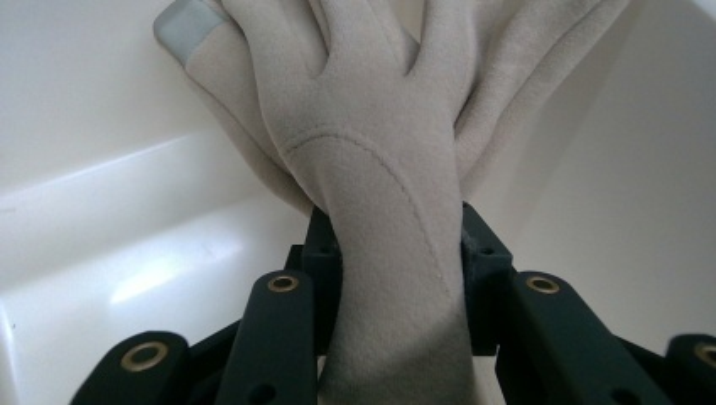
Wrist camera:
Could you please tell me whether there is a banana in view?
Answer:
No, there is no banana in view.
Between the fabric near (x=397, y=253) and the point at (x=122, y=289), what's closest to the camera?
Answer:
The fabric near (x=397, y=253)
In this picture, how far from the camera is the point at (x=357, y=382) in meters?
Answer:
Around 0.070 m
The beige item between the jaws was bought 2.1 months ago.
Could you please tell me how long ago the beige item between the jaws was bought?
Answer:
2.1 months ago
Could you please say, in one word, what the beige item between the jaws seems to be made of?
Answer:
Fabric
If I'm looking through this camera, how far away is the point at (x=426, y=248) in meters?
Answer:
Around 0.079 m
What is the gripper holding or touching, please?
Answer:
A beige glove
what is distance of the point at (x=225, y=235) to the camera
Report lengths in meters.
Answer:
Around 0.190 m
